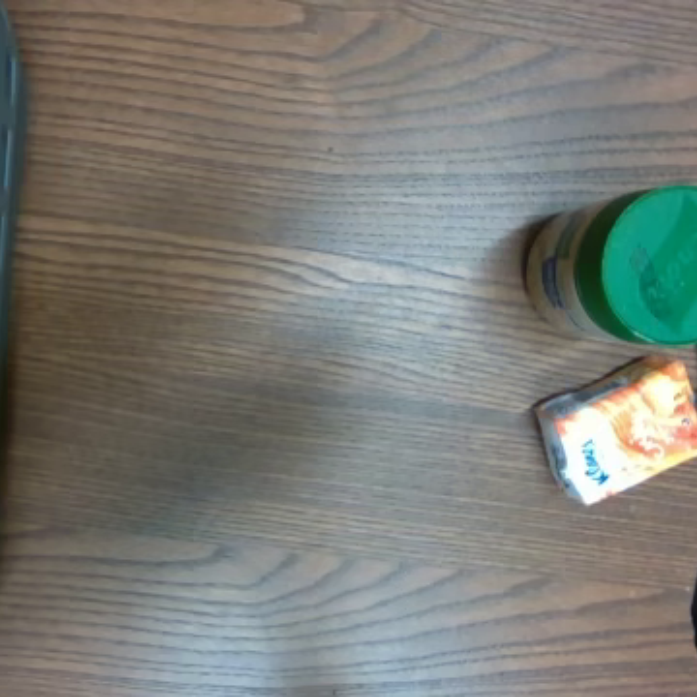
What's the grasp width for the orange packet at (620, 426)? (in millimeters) 53 mm or so.
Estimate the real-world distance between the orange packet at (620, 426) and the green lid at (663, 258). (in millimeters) Just about 109 mm.
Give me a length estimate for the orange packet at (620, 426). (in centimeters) I'd guess 7.7 cm.
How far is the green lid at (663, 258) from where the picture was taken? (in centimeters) Close to 23.8 cm.
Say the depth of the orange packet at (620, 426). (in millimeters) 316 mm from the camera.
